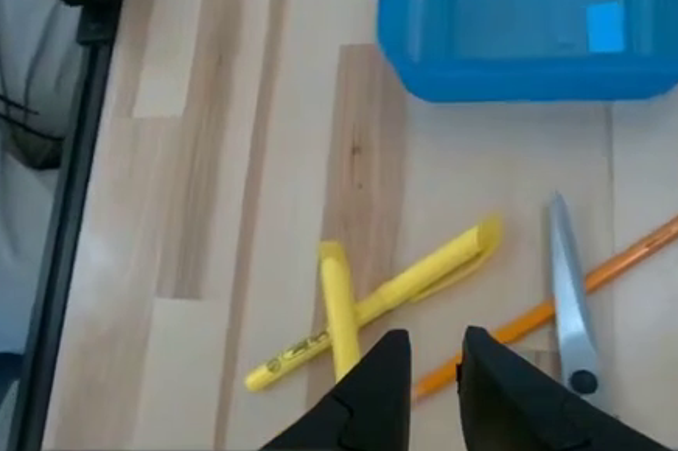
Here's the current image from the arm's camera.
quick check: the orange pencil seen at 661,230 left or right of the tool tip
Answer: Right
In the direction the gripper is pointing, how far off is the orange pencil seen at 661,230? In cm, please.
Answer: 10.5 centimetres
